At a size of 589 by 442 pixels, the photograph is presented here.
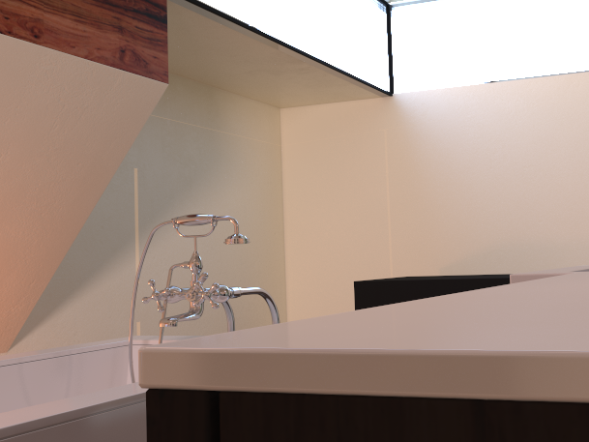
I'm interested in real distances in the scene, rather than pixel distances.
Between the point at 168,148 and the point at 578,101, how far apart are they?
2.36 metres

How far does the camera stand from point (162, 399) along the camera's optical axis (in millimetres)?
245

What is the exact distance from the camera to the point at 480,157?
5130 millimetres

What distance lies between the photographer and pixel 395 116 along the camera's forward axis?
5395 millimetres

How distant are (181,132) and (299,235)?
1.29 m

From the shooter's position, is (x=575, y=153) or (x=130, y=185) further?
(x=575, y=153)

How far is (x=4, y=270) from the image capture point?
3.18 m

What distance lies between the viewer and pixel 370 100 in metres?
5.47

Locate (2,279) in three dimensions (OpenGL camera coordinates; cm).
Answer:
(-106, -21, -320)

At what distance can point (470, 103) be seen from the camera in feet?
17.0

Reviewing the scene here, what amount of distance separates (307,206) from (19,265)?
2.66 metres

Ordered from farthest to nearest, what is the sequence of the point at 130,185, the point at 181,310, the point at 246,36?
the point at 181,310 > the point at 130,185 > the point at 246,36

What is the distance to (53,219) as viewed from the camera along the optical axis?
3.20 m

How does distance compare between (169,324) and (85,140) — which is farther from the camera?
(85,140)

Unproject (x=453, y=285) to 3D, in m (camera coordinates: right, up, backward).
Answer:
(0.75, -0.31, -4.04)

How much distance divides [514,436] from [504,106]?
5079 mm

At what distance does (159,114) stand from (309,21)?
3.05 ft

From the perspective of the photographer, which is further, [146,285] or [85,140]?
[146,285]

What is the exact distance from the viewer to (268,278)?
5.48 meters

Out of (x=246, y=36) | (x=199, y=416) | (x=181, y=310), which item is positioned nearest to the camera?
(x=199, y=416)

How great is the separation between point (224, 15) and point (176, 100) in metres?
1.14

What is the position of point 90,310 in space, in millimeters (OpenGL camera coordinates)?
(-922, -407, -3972)

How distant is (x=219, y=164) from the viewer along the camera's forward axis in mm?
5025
